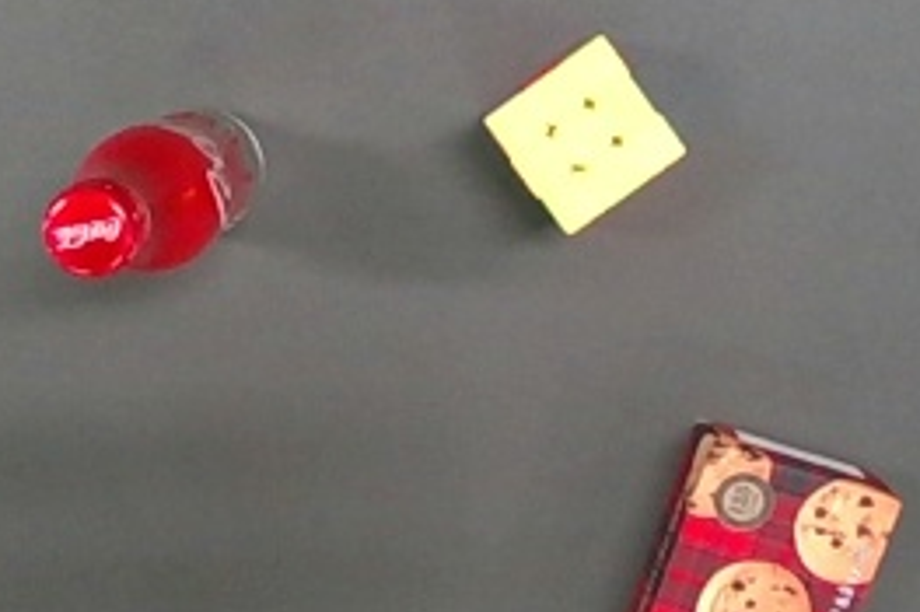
A hand reaching in from which edge of the photo is less likely to knock the red cap at (92, 229), right or left?
Options: right | left
=> right
Nudge the red cap at (92, 229) a little rightward in the picture: are the cube at (582, 134) and the red cap at (92, 229) then further apart or closer together?
Options: further apart | closer together
=> closer together
If the cube at (582, 134) were mistakenly moved to exactly where the small slim red coke bottle at (169, 183) is, would it shift to the left or right?
Options: right | left
=> left
If someone assumed the cube at (582, 134) was exactly as large as the red cap at (92, 229), would they underestimate or overestimate the size of the cube at (582, 134)?
Options: overestimate | underestimate
=> underestimate
If an opening were sized for the cube at (582, 134) but the red cap at (92, 229) needed to pass through, would it be too narrow or too wide?
Options: too narrow | too wide
=> too wide
In pixel coordinates with the origin at the top-left and y increasing downward, which has the smaller y value: the red cap at (92, 229) or the cube at (582, 134)?
Options: the cube | the red cap
=> the cube
